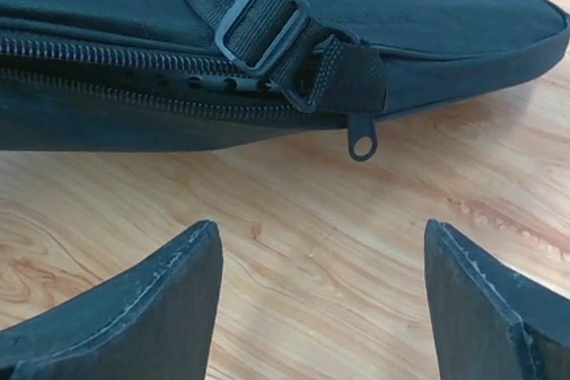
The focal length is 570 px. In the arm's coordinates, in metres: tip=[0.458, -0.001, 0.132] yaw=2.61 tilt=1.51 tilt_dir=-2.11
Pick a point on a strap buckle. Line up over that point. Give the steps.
Strap buckle: pixel (290, 33)
Going straight down, the gripper lands at: (309, 371)
Error right in the image ≈ -0.005 m
Error up in the image ≈ 0.061 m
Image right, in the arm's axes = (cos(yaw), sin(yaw)) = (cos(2.61), sin(2.61)) = (-0.862, 0.507)
Image up, in the arm's axes = (-sin(yaw), cos(yaw)) = (-0.507, -0.862)
Move = error right × image right + error up × image up = -0.005 × (-0.862, 0.507) + 0.061 × (-0.507, -0.862) = (-0.027, -0.055) m
New position = tip + move = (0.458, -0.001) + (-0.027, -0.055) = (0.431, -0.056) m
Length of the move = √((-0.027)² + (-0.055)²) = 0.061 m
Lined up already (within 0.02 m)? 0.061 ≥ 0.02, so no
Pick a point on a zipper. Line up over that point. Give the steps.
Zipper: pixel (38, 49)
Going straight down, the gripper lands at: (309, 371)
Error right in the image ≈ -0.076 m
Error up in the image ≈ 0.049 m
Image right, in the arm's axes = (cos(yaw), sin(yaw)) = (cos(2.61), sin(2.61)) = (-0.862, 0.507)
Image up, in the arm's axes = (-sin(yaw), cos(yaw)) = (-0.507, -0.862)
Move = error right × image right + error up × image up = -0.076 × (-0.862, 0.507) + 0.049 × (-0.507, -0.862) = (0.041, -0.081) m
New position = tip + move = (0.458, -0.001) + (0.041, -0.081) = (0.499, -0.082) m
Length of the move = √(0.041² + (-0.081)²) = 0.091 m
Lined up already (within 0.02 m)? 0.091 ≥ 0.02, so no
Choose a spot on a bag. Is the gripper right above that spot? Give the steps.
Bag: pixel (213, 50)
Going straight down, the gripper lands at: (309, 371)
Error right in the image ≈ -0.029 m
Error up in the image ≈ 0.061 m
Image right, in the arm's axes = (cos(yaw), sin(yaw)) = (cos(2.61), sin(2.61)) = (-0.862, 0.507)
Image up, in the arm's axes = (-sin(yaw), cos(yaw)) = (-0.507, -0.862)
Move = error right × image right + error up × image up = -0.029 × (-0.862, 0.507) + 0.061 × (-0.507, -0.862) = (-0.006, -0.067) m
New position = tip + move = (0.458, -0.001) + (-0.006, -0.067) = (0.452, -0.068) m
Length of the move = √((-0.006)² + (-0.067)²) = 0.067 m
Lined up (within 0.02 m)? 0.067 ≥ 0.02, so no
